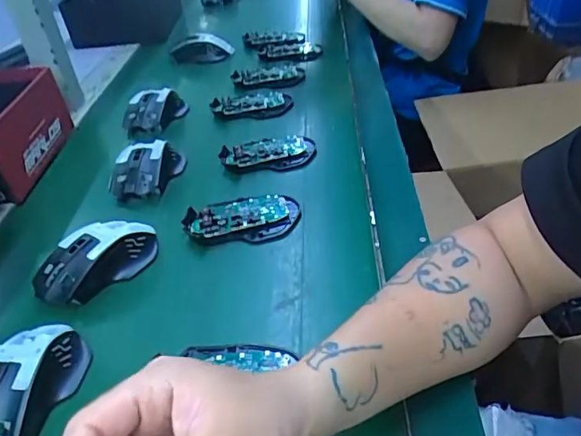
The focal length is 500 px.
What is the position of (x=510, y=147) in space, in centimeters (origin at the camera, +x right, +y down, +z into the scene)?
(47.6, -15.3, 104.1)

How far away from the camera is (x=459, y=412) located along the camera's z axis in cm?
32.3

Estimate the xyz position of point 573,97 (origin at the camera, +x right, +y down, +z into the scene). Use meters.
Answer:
(0.608, -0.260, 1.022)

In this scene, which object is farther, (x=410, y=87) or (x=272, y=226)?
(x=410, y=87)

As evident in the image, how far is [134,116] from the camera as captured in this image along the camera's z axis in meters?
0.698

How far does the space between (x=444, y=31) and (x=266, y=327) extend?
2.117 ft

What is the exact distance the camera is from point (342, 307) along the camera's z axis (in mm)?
421

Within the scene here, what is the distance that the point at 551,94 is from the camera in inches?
39.55

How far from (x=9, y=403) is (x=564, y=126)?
1.120 metres

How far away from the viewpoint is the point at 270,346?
39.1cm

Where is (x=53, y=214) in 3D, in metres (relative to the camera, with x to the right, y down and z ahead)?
(-0.329, -0.005, 0.718)

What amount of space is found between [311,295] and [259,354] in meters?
0.074

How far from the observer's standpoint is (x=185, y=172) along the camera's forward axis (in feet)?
2.029

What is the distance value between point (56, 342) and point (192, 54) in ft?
2.093

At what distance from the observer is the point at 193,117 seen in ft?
2.415

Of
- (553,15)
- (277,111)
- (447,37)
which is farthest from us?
(553,15)

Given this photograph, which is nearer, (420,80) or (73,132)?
(73,132)

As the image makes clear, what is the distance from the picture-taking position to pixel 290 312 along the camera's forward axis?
418mm

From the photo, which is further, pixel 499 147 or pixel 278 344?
pixel 499 147

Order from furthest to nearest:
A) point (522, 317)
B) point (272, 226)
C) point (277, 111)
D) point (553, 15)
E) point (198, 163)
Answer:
1. point (553, 15)
2. point (277, 111)
3. point (198, 163)
4. point (272, 226)
5. point (522, 317)

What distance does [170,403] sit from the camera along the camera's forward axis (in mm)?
227

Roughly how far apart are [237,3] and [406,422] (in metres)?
1.231

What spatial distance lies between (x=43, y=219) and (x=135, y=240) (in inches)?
11.72
